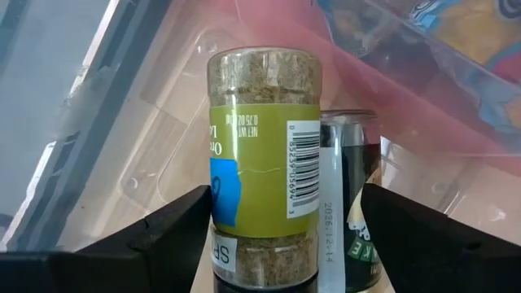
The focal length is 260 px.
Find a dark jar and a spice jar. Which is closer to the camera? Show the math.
Dark jar: pixel (358, 195), depth ≈ 10.9 cm
Spice jar: pixel (263, 146), depth ≈ 8.7 cm
Comparison: 8.7 < 10.9
Closer to the camera: spice jar
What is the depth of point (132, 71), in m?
0.190
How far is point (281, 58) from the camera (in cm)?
8.6
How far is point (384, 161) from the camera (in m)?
0.176
